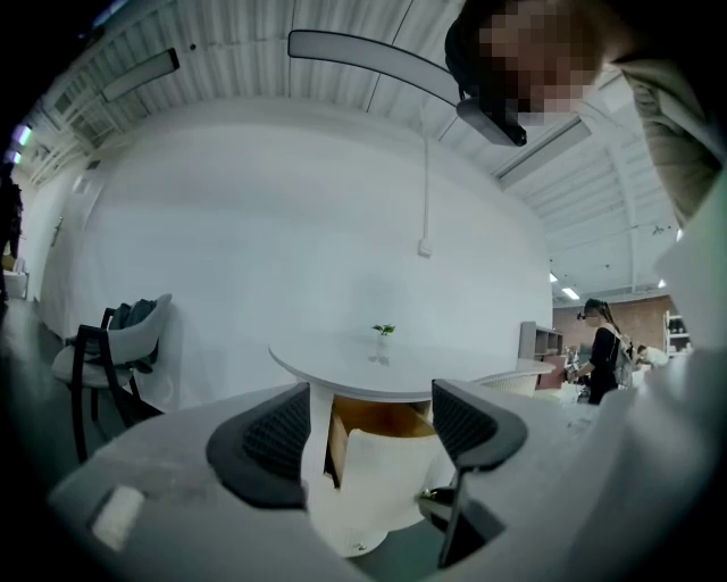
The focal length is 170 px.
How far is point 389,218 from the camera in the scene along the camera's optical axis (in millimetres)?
909

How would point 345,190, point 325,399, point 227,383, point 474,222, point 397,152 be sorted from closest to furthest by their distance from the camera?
1. point 325,399
2. point 227,383
3. point 345,190
4. point 397,152
5. point 474,222

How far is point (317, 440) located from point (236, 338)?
60.2 centimetres

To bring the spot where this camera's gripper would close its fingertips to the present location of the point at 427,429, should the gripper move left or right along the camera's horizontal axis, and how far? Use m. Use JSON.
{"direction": "right", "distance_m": 0.134}

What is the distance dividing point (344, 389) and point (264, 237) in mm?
803

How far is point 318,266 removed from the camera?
78.0 cm

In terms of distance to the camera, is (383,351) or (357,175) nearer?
(383,351)

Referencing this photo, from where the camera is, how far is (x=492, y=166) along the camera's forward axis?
4.001 ft

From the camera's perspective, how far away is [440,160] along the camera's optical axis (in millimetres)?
1107

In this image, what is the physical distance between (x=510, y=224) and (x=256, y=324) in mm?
2085

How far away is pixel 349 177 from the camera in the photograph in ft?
2.874

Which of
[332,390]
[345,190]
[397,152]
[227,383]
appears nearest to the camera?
[332,390]

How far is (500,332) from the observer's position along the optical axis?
1051 mm

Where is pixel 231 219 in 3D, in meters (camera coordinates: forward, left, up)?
(0.687, 0.680, 0.379)

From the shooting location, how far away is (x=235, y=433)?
0.048 meters

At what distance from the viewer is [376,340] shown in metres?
0.797

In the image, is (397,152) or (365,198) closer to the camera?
(365,198)

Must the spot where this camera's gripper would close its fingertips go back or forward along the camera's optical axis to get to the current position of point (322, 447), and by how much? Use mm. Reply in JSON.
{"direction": "forward", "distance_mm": 182}

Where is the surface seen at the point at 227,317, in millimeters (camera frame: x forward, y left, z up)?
(646, 626, -101)

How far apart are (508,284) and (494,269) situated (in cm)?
20.0

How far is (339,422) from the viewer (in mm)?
301

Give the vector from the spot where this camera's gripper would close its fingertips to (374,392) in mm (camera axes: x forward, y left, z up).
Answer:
(99, -2, -76)

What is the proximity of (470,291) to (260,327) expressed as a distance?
119.7cm

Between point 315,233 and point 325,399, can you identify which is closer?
point 325,399

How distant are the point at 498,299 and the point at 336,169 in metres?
1.386

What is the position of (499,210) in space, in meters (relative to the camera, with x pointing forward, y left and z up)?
(1.235, -1.201, 0.768)

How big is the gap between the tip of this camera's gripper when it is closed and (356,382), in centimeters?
14.5
